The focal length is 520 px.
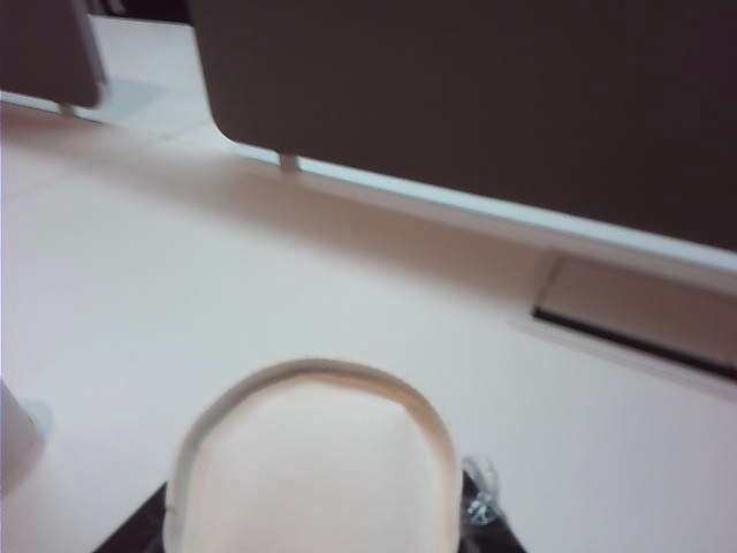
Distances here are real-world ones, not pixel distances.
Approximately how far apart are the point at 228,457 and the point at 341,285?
31.1 centimetres

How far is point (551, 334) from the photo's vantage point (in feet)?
1.168

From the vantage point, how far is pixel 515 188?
46.4 cm

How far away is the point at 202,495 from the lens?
91 millimetres

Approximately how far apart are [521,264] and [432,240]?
8.0 centimetres

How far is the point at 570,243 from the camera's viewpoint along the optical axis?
459 mm

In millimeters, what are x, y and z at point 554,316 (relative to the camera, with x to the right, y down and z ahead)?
(128, 29, 373)

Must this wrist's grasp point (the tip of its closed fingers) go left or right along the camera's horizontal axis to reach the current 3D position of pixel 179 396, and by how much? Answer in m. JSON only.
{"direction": "left", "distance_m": 0.106}

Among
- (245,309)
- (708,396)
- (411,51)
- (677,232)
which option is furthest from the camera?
(411,51)

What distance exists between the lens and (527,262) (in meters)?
0.434

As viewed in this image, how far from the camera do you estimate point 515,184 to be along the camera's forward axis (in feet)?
1.515

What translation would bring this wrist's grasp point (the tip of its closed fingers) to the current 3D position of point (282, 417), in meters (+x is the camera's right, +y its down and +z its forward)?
(-0.009, -0.009, 0.008)

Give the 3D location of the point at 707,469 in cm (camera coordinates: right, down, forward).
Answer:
(16.9, 9.9, 26.7)

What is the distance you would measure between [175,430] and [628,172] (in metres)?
0.368

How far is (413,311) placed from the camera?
0.378 meters

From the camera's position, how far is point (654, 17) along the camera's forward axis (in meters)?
0.351

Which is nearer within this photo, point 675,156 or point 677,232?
point 675,156

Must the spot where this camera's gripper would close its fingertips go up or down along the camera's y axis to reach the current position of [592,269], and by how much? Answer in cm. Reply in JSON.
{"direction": "up", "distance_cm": 4.2}

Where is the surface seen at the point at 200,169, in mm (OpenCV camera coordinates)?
(-199, -120, 601)

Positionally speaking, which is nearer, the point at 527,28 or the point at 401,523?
the point at 401,523

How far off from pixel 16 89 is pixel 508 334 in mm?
813

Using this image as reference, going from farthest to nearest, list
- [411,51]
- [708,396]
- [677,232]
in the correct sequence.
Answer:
[411,51], [677,232], [708,396]

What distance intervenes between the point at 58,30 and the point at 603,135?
2.178ft

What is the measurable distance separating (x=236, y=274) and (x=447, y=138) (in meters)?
0.221

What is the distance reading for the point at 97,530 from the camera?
0.240 m

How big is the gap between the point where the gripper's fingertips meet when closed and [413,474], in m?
0.016

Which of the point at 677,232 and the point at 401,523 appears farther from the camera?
the point at 677,232
